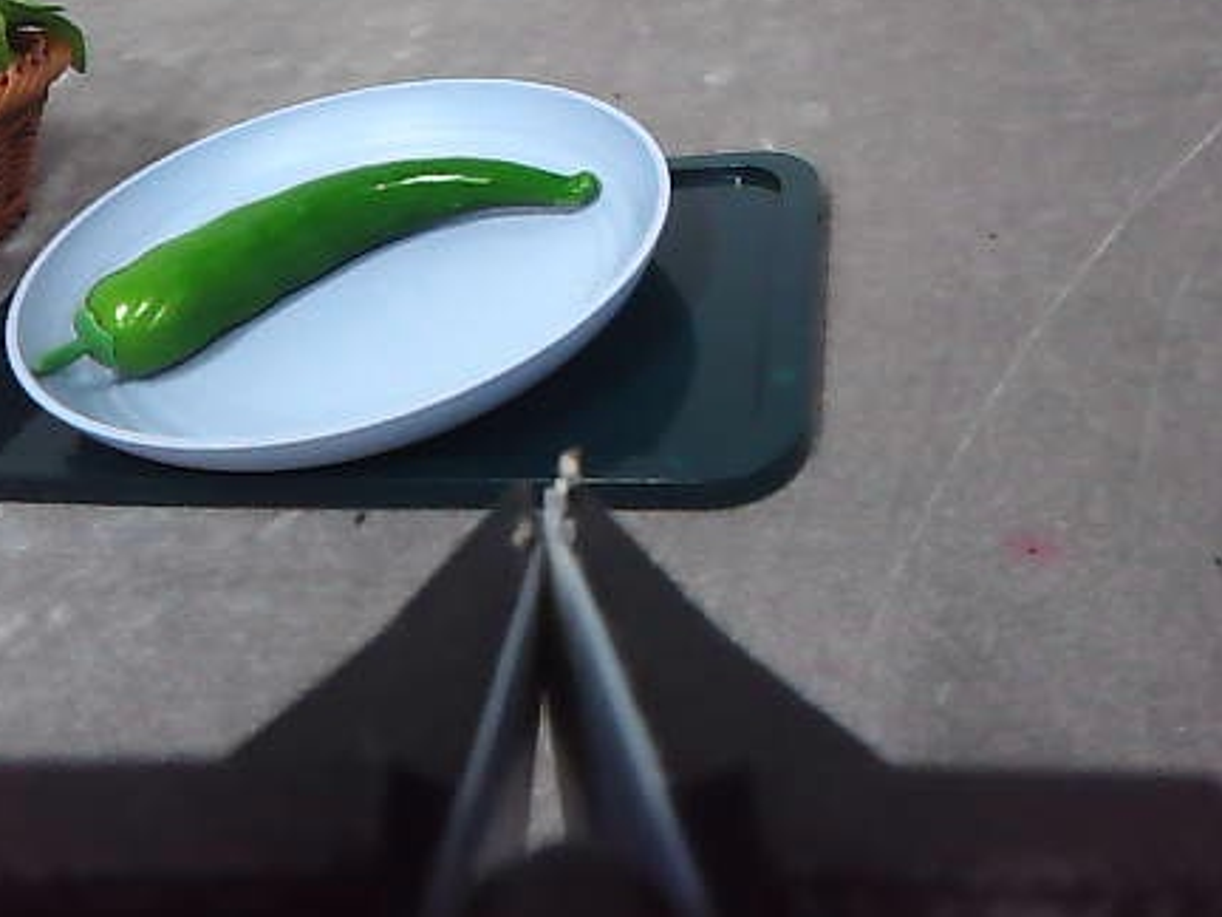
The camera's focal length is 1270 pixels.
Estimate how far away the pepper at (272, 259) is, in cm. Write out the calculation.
True size ≈ 14.5 cm
Edge pixels: (75, 337), (518, 164)
Apparent size = √((518 - 75)² + (337 - 164)²) = 476 px
Distance = focal length · true size / apparent size = 1270 · 14.5 / 476 = 38.7 cm
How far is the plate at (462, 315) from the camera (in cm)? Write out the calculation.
True size ≈ 18.9 cm
Edge pixels: (17, 377), (666, 178)
Apparent size = √((666 - 17)² + (377 - 178)²) = 679 px
Distance = focal length · true size / apparent size = 1270 · 18.9 / 679 = 35.4 cm
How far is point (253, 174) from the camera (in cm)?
44.6
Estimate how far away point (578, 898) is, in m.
0.109
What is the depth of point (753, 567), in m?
0.285
